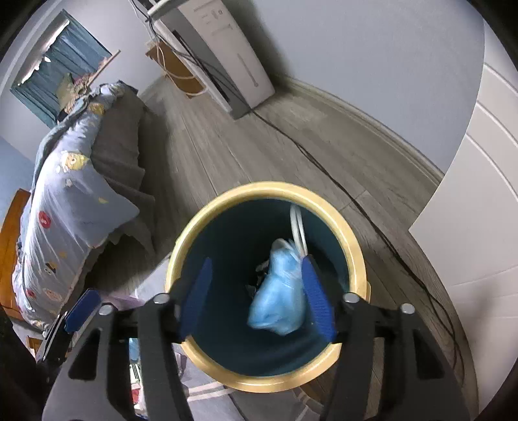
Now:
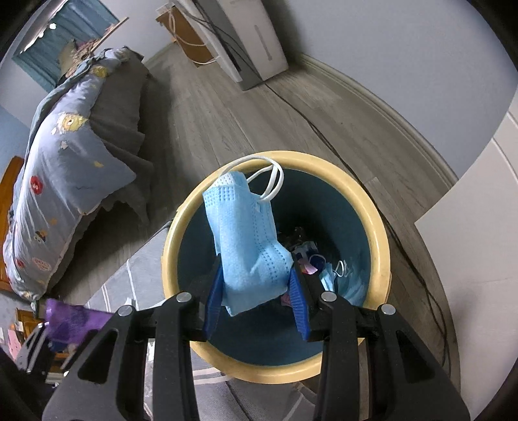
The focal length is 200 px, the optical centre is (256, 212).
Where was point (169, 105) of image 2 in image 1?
[166, 138]
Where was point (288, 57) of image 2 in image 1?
[274, 81]
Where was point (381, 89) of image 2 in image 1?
[362, 102]
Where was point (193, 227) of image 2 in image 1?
[192, 256]
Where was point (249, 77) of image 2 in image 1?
[238, 106]
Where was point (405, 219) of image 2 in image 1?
[399, 227]
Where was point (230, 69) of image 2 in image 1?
[219, 100]
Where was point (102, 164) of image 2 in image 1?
[106, 200]
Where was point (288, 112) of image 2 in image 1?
[278, 137]
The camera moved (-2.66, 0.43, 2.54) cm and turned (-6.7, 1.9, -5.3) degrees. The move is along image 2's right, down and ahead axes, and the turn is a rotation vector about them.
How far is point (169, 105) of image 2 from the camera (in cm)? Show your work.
Match in image 1: (166, 138)
Lens distortion: too large to triangulate
Depth ≈ 95.4 cm
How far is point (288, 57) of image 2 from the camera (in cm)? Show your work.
Match in image 1: (274, 81)
Lens distortion: too large to triangulate
Depth ≈ 69.0 cm
